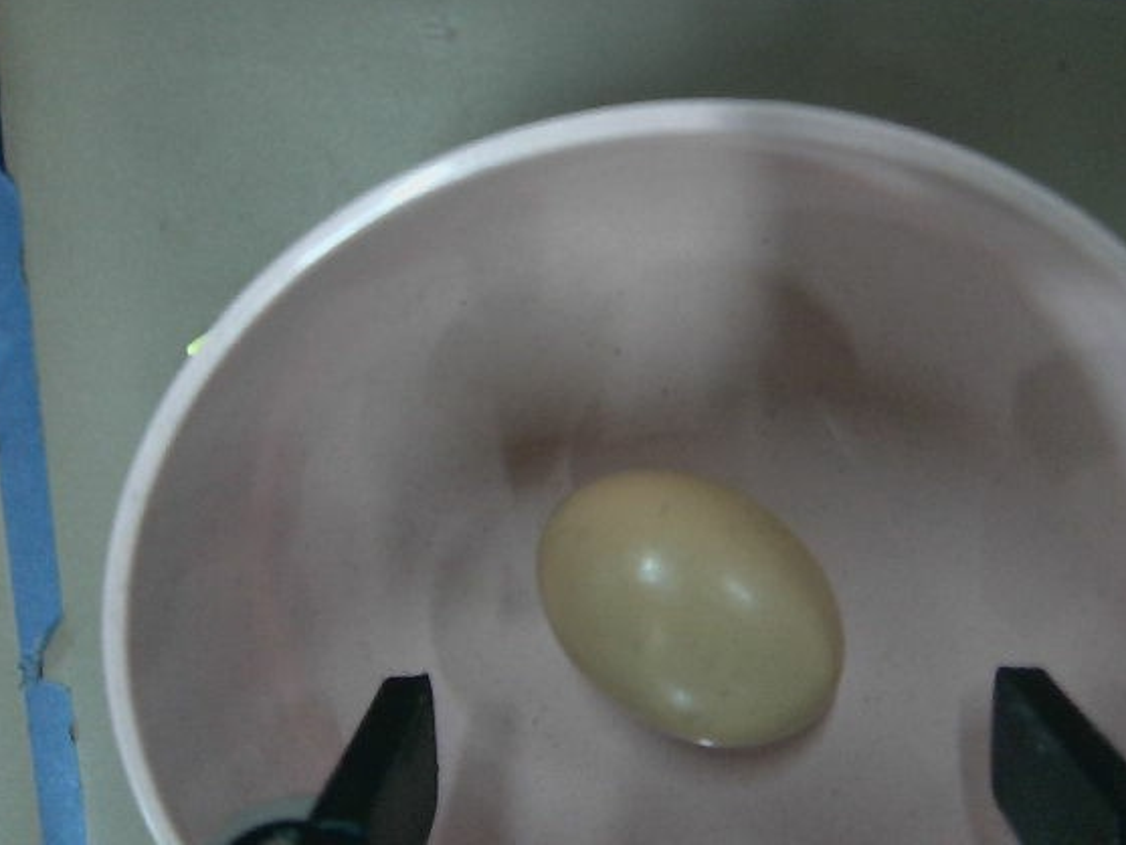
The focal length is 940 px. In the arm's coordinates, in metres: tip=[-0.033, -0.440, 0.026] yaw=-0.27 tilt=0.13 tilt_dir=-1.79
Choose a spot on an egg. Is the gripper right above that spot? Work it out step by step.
Egg: at (690, 603)
Spot straight below the gripper: (706, 699)
Error right in the picture ≈ -0.002 m
Error up in the picture ≈ 0.019 m
Picture right, in the arm's axes = (cos(yaw), sin(yaw)) = (cos(-0.27), sin(-0.27)) = (0.964, -0.267)
Picture up, in the arm's axes = (-sin(yaw), cos(yaw)) = (0.267, 0.964)
Move = error right × picture right + error up × picture up = -0.002 × (0.964, -0.267) + 0.019 × (0.267, 0.964) = (0.003, 0.019) m
Goal = tip + move = (-0.033, -0.440) + (0.003, 0.019) = (-0.030, -0.421) m
Length of the move = √(0.003² + 0.019²) = 0.019 m
Lined up (within 0.02 m)? 0.019 < 0.02, so yes
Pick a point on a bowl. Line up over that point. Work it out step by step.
Bowl: at (827, 314)
Spot straight below the gripper: (706, 699)
Error right in the picture ≈ 0.023 m
Error up in the picture ≈ 0.062 m
Picture right, in the arm's axes = (cos(yaw), sin(yaw)) = (cos(-0.27), sin(-0.27)) = (0.964, -0.267)
Picture up, in the arm's axes = (-sin(yaw), cos(yaw)) = (0.267, 0.964)
Move = error right × picture right + error up × picture up = 0.023 × (0.964, -0.267) + 0.062 × (0.267, 0.964) = (0.039, 0.054) m
Goal = tip + move = (-0.033, -0.440) + (0.039, 0.054) = (0.006, -0.386) m
Length of the move = √(0.039² + 0.054²) = 0.067 m
Lined up before moving (within 0.02 m)? 0.067 ≥ 0.02, so no
